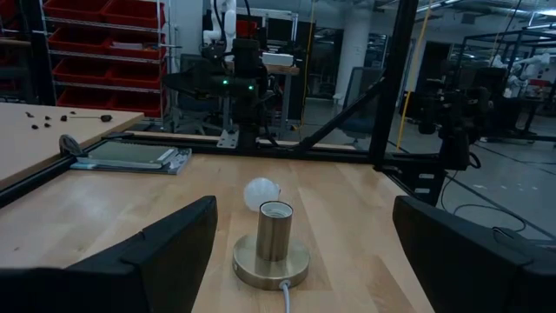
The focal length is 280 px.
Please report the distance between the lens and the spot at pixel x=301, y=163.

721 millimeters

Is the camera more than 150 millimeters away from the spot at pixel x=495, y=284?

nope

how far between the spot at pixel x=33, y=256 and the spot at pixel x=495, y=284

423 millimeters

need distance the spot at pixel x=381, y=31 to the spot at pixel x=301, y=163

4642 millimeters

please estimate depth for the spot at pixel x=178, y=194

497 millimeters

I'd like the distance from the camera to the spot at pixel x=68, y=93.

3077 millimeters

I want to know how far the spot at pixel x=361, y=30 is from the camera.

4418 millimeters

Farther one, the spot at pixel x=33, y=256 or the spot at pixel x=381, y=31?

the spot at pixel x=381, y=31

